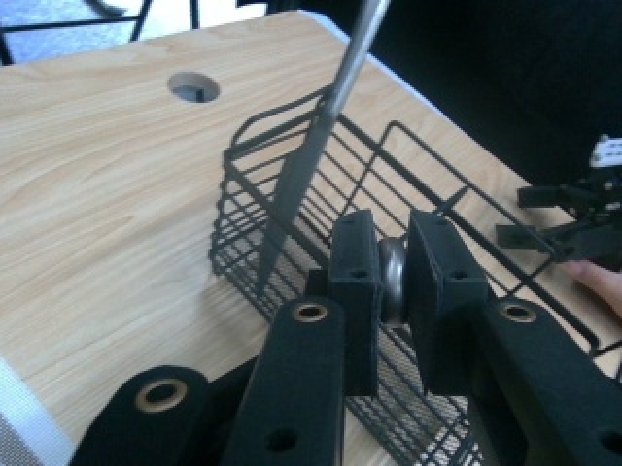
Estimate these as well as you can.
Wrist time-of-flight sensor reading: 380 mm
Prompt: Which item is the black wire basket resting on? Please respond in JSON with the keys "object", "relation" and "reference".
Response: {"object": "black wire basket", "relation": "on", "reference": "table"}

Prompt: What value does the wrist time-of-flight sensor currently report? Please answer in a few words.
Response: 380 mm

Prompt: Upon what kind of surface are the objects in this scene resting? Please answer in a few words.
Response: A light wood-grain tabletop

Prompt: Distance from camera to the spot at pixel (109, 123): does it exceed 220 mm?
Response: Yes.

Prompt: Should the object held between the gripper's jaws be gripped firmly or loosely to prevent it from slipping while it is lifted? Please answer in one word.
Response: Firmly

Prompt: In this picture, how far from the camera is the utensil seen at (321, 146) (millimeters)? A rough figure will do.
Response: 255 mm.

